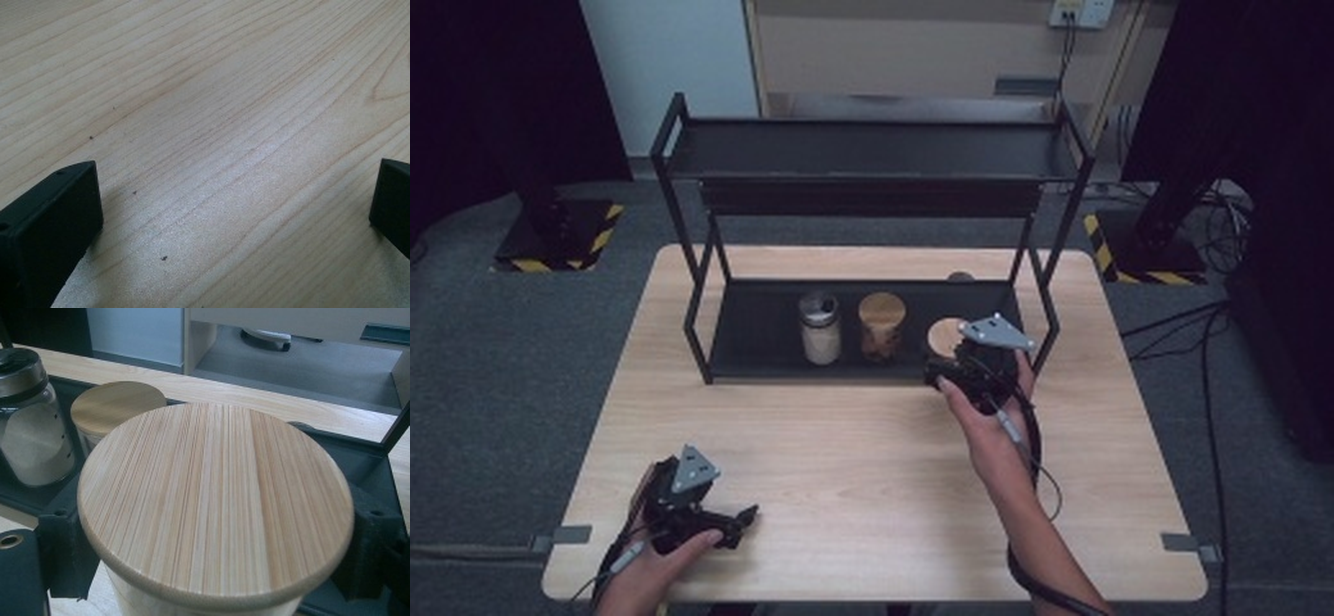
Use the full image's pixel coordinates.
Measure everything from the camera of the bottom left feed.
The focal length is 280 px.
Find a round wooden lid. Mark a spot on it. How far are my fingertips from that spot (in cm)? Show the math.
Where the fingertips would meet: at (201, 478), depth ~ 11.2 cm
Round wooden lid: at (215, 501), depth ~ 6.7 cm
Forward = object depth - fingertip depth = 6.7 - 11.2 = -4.5 cm
Right of the fingertips ~ 0.0 cm
Down from the fingertips ~ 0.3 cm
Distance = sqrt(forward**2 + right**2 + down**2) = sqrt((-4.5)**2 + 0.0**2 + 0.3**2) = 4.5 cm
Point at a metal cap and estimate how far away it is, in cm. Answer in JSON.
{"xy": [7, 377], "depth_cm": 17.9}
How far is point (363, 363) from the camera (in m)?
1.810
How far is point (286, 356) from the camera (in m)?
1.863
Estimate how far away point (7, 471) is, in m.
0.257
